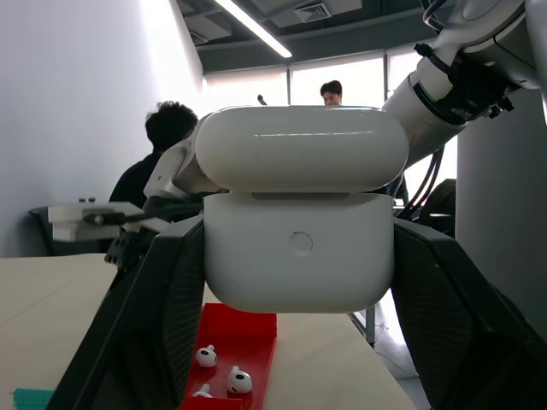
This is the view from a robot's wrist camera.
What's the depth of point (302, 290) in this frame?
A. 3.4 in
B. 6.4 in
A
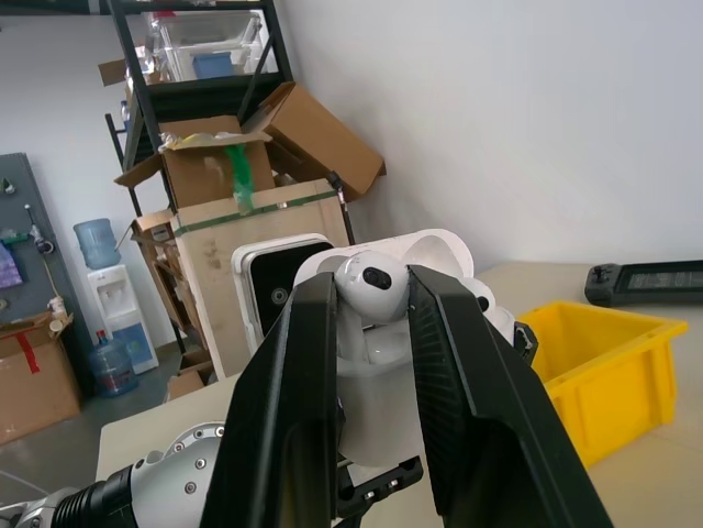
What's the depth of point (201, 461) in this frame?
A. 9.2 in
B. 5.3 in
A
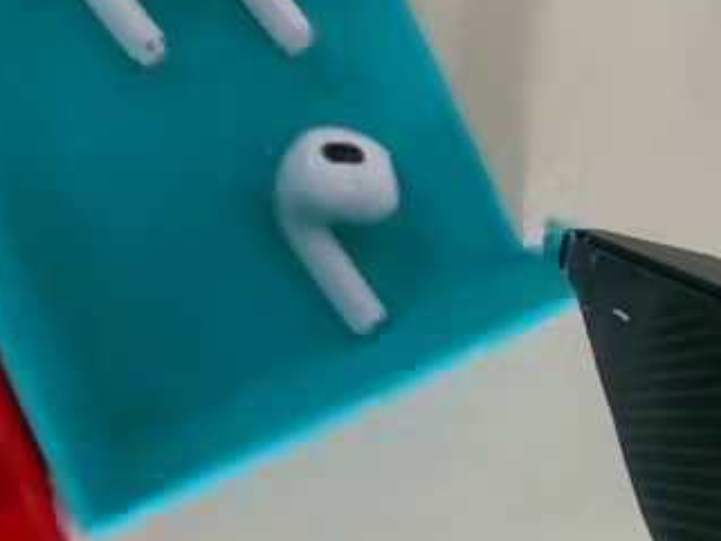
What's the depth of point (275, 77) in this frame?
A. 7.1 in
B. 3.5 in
A
